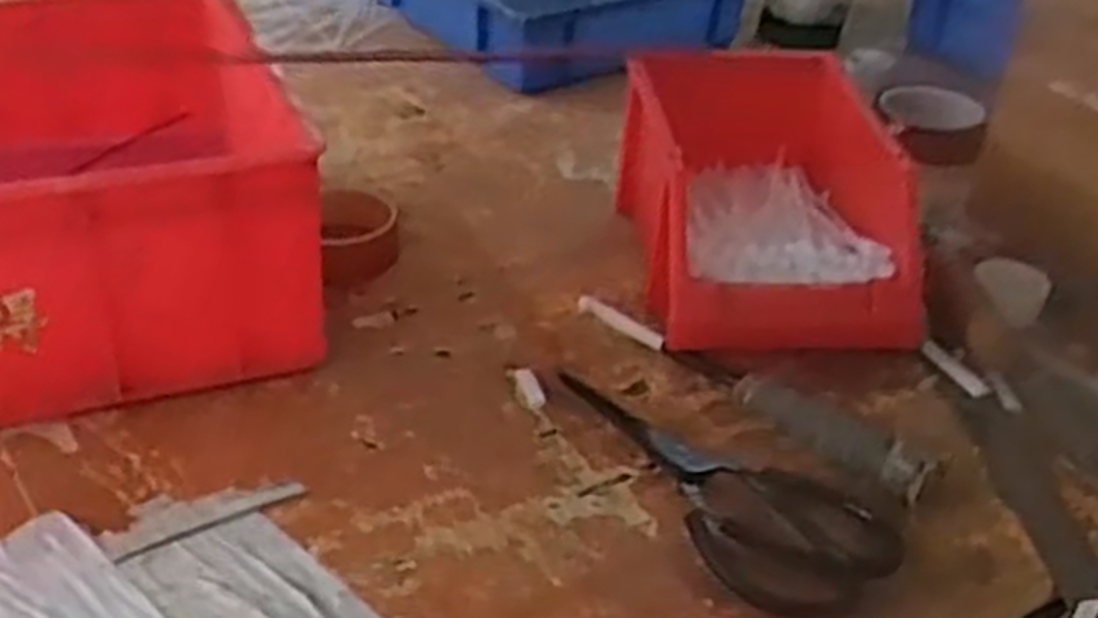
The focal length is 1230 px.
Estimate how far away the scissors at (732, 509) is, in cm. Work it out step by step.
Edges: (561, 381), (895, 527)
Actual size parallel to the image plane ≈ 20.1 cm
Size in the image = √((895 - 561)² + (527 - 381)²) = 365 px
Distance = focal length × actual size / size in the image = 1230 × 20.1 / 365 = 67.7 cm
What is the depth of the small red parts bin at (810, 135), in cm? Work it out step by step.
Edges: (614, 200), (918, 200)
Actual size parallel to the image plane ≈ 20.2 cm
Size in the image = 918 - 614 = 304 px
Distance = focal length × actual size / size in the image = 1230 × 20.2 / 304 = 81.7 cm
